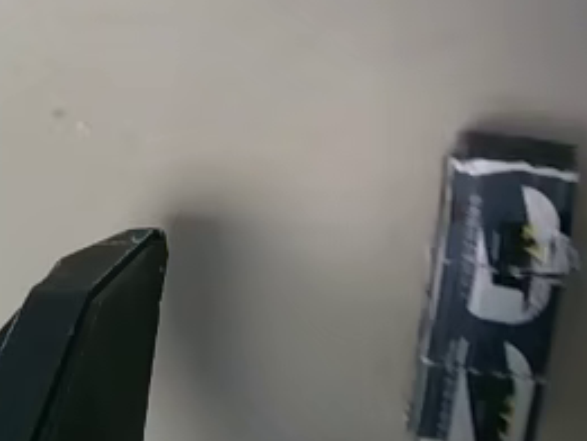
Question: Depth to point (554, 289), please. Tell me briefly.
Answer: 11.2 cm from the camera.

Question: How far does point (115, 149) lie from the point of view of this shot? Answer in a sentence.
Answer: It's 12.7 cm away.

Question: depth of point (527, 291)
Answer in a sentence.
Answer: That's 11.2 cm.

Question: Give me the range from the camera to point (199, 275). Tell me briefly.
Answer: Close to 12.7 cm.

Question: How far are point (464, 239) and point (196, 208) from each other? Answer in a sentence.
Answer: I'd say 3.8 cm.

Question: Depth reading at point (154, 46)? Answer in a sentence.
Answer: It's roughly 12.5 cm from the lens.

